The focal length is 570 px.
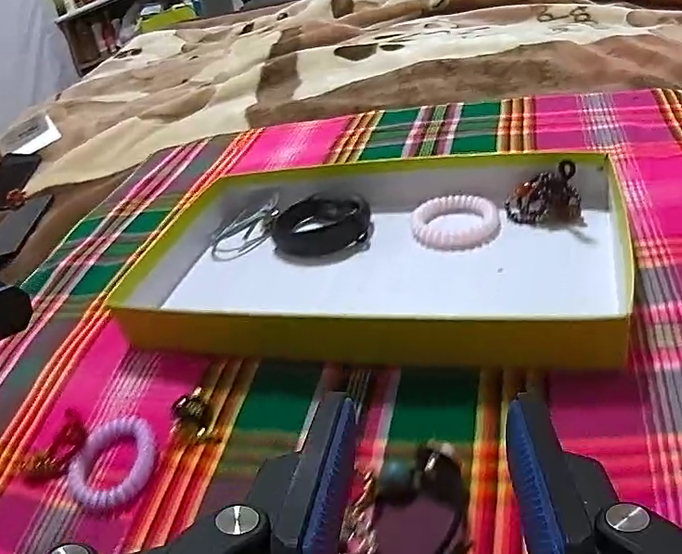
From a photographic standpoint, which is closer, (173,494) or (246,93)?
(173,494)

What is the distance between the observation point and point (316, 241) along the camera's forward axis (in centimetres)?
35.1

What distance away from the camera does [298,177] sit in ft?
1.322

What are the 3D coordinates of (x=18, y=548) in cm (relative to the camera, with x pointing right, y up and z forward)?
(-16.5, -13.2, 22.7)

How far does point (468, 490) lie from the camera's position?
0.673 ft

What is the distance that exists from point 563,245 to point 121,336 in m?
0.276

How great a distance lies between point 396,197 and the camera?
1.244ft

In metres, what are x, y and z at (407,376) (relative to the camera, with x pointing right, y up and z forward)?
(0.030, -0.046, 0.261)

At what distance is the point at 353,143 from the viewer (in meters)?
0.497

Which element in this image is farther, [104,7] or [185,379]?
[104,7]

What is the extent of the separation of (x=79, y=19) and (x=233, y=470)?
9.066 feet

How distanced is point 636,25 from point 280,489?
3.370ft

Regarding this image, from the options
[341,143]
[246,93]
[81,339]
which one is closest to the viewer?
[81,339]

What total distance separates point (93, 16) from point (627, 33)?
2465 mm

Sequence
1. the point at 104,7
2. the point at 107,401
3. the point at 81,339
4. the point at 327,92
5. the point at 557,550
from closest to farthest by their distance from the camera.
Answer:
1. the point at 557,550
2. the point at 107,401
3. the point at 81,339
4. the point at 327,92
5. the point at 104,7

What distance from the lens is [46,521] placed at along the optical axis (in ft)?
0.781

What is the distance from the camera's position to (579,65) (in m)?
0.693

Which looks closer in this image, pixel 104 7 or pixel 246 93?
pixel 246 93

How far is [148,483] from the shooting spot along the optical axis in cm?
24.6

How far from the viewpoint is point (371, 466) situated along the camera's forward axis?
226mm

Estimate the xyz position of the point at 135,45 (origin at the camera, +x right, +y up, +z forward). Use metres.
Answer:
(-0.642, 0.686, 1.549)

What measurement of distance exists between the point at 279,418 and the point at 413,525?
0.285ft

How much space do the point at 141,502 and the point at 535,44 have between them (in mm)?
813
